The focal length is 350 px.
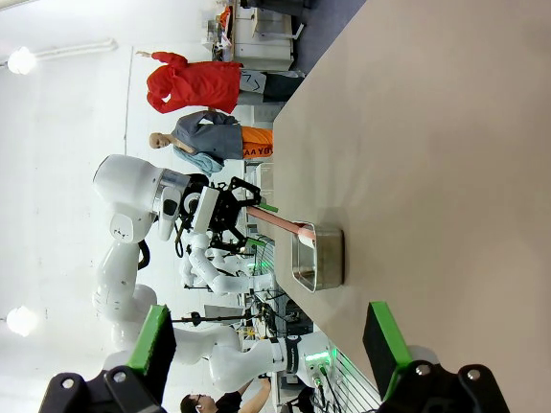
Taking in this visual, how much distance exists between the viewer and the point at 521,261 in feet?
0.742

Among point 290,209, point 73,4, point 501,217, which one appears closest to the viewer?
point 501,217

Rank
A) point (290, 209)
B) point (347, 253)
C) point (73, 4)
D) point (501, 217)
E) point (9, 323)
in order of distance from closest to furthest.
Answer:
point (501, 217), point (347, 253), point (290, 209), point (73, 4), point (9, 323)

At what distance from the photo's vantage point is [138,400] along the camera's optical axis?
8.2 cm

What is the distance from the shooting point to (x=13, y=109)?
373.6cm

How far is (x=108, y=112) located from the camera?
4.088 m

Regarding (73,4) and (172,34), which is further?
(172,34)

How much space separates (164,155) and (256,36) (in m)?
1.946

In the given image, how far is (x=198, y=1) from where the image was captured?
368.6 cm

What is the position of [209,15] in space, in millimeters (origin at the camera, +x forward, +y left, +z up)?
(3979, 850, 2475)

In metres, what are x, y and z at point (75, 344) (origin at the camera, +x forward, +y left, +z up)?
(3.839, 2.684, -1.815)

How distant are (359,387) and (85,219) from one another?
13.563ft

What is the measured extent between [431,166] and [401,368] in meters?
0.304

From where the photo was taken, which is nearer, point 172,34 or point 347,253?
point 347,253

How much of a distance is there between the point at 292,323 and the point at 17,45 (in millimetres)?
4953

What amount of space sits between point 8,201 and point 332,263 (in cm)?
483.4

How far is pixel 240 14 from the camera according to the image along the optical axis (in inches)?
160.11

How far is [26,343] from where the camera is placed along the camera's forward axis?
361.6 cm

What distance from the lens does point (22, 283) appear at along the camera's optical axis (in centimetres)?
369.9

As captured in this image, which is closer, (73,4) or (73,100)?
(73,4)

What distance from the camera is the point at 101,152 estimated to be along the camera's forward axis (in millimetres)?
4060

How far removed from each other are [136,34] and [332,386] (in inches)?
184.64

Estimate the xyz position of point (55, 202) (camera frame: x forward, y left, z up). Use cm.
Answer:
(388.6, 286.3, 7.7)
